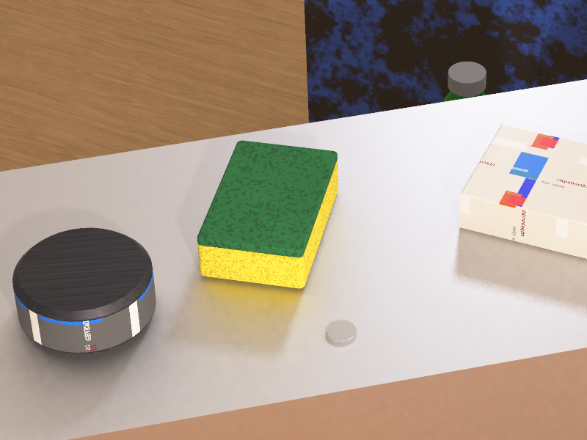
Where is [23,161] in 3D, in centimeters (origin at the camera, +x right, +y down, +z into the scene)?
(-43.3, -9.3, 310.7)

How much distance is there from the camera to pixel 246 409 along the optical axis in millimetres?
1128

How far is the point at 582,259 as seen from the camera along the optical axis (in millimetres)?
1218

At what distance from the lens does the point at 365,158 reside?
1306 mm

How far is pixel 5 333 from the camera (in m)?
1.18

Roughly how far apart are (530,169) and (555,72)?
0.68 m

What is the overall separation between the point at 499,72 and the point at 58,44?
155.9 cm

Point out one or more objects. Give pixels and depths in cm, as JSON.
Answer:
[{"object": "can", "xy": [84, 290], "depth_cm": 115.9}, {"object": "sponge", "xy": [268, 214], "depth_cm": 121.3}]

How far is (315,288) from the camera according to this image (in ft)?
3.96

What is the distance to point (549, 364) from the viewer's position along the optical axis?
1158mm

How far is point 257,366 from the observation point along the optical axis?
1.15m

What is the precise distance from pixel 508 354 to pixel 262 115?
2.05 m

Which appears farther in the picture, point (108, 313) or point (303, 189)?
point (303, 189)

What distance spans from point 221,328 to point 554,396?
0.676ft

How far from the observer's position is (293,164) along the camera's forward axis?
4.104 ft

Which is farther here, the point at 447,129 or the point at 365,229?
the point at 447,129

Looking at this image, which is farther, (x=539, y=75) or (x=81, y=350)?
(x=539, y=75)

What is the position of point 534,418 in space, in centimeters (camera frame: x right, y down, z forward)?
(14.7, 12.1, 118.5)
